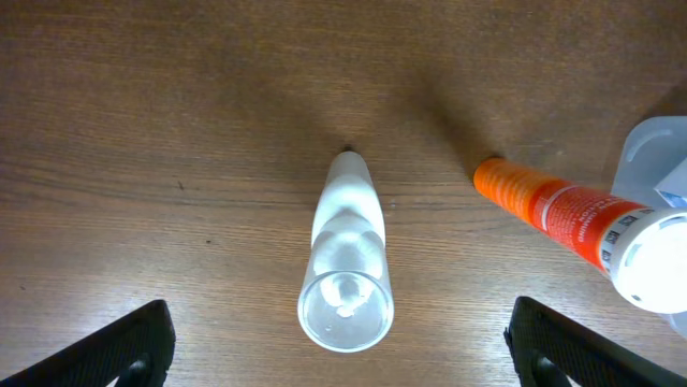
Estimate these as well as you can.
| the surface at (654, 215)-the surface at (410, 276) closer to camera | the surface at (654, 215) |
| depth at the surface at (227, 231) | 25.1 cm |
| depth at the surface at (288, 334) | 27.1 cm |
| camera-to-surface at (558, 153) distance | 23.7 cm |
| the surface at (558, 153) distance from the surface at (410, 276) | 13.4 cm |
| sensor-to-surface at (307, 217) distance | 24.9 cm |
